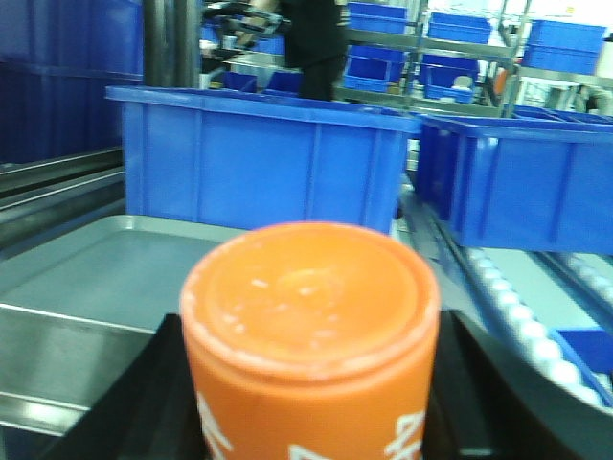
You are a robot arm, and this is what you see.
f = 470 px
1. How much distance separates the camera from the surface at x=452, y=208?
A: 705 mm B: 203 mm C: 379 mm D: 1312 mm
A
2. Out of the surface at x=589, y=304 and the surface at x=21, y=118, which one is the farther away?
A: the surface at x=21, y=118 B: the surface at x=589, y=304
A
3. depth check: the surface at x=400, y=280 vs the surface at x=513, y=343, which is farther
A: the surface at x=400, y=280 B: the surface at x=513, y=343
B
